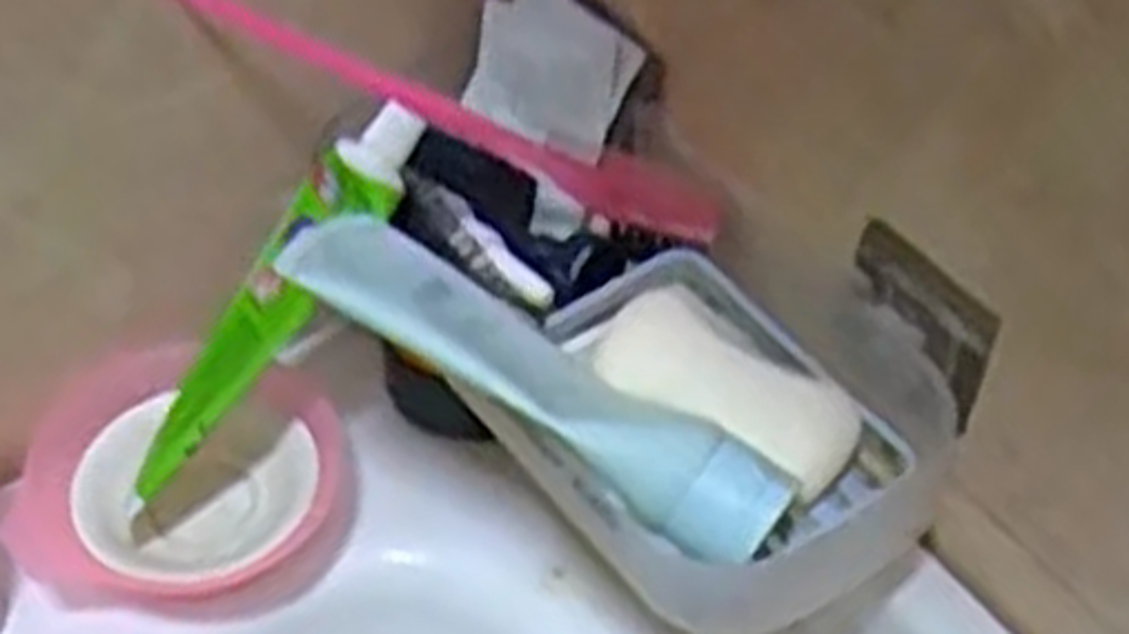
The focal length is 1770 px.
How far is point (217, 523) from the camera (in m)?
0.64
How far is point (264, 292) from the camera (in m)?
0.60
